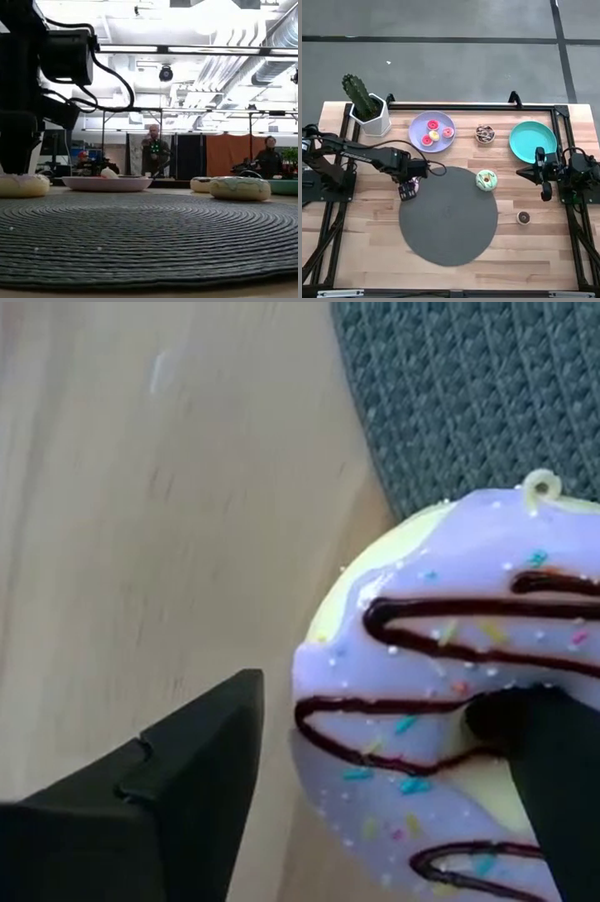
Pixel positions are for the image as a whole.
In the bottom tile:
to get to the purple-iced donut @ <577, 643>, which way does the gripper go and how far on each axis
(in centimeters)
Move the gripper 2.7 cm to the right, 2.1 cm up and 1.8 cm back.

